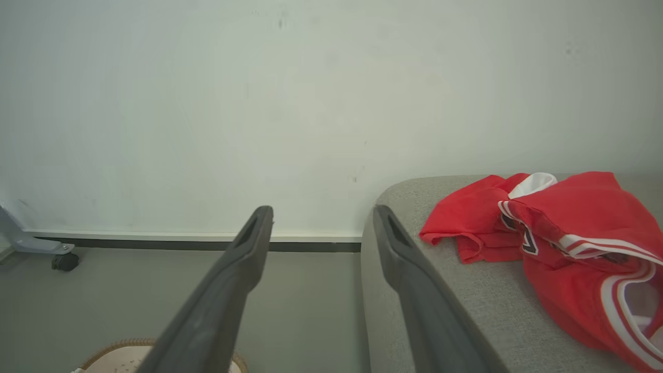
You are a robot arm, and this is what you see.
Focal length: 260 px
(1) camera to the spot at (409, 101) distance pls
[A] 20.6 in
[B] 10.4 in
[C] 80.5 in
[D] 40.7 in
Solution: [A]
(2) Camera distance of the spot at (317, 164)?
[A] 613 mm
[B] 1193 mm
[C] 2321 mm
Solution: [A]
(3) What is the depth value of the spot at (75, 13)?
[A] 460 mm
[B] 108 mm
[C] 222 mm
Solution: [A]
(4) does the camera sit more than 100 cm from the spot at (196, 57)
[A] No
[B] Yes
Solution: [A]
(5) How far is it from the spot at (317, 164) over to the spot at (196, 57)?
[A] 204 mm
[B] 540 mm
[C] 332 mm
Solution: [C]
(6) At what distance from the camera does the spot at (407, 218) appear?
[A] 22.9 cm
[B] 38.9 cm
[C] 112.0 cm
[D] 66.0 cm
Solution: [B]
